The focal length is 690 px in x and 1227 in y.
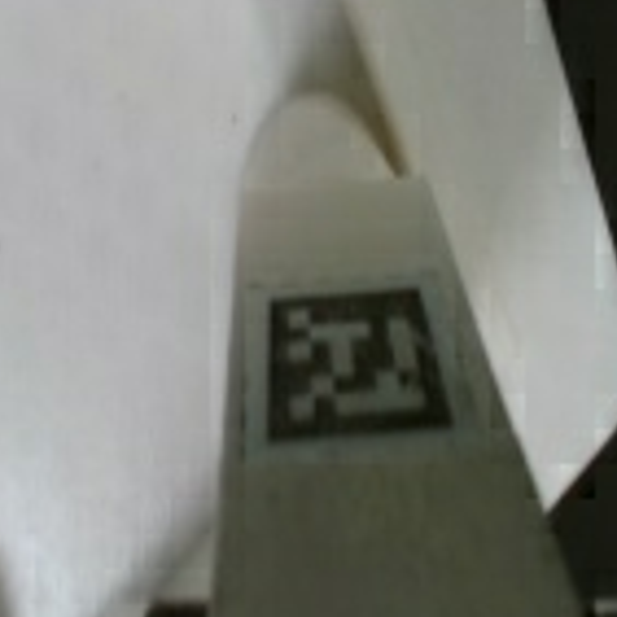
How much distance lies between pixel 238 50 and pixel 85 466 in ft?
0.196

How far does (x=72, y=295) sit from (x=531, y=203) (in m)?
0.090

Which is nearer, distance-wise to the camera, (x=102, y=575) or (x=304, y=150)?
(x=304, y=150)

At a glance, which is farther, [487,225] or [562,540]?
[562,540]

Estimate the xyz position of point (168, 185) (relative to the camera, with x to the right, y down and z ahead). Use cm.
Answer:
(-2.8, -1.4, 14.0)

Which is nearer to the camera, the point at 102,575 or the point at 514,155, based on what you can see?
the point at 514,155

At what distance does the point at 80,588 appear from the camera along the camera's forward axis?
0.505ft

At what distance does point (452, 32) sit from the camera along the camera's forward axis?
0.114 metres

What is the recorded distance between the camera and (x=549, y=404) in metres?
0.130

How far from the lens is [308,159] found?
133mm

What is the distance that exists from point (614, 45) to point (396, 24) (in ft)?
0.201

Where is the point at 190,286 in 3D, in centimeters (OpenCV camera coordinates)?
(-2.5, -0.3, 14.4)

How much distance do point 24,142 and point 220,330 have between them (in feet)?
0.143

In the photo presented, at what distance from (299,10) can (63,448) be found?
71 millimetres

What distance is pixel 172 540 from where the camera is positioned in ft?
0.506

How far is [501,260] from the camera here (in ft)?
0.403

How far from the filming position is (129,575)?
15.5 centimetres

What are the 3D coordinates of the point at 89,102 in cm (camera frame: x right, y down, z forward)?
(-4.2, -2.3, 13.5)

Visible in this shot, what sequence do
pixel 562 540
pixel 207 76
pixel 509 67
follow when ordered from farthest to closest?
pixel 562 540 → pixel 207 76 → pixel 509 67

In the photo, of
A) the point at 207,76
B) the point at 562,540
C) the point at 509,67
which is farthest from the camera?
the point at 562,540

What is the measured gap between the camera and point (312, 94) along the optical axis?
139 millimetres

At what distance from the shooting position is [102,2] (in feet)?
0.432

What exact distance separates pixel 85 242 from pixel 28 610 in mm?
49
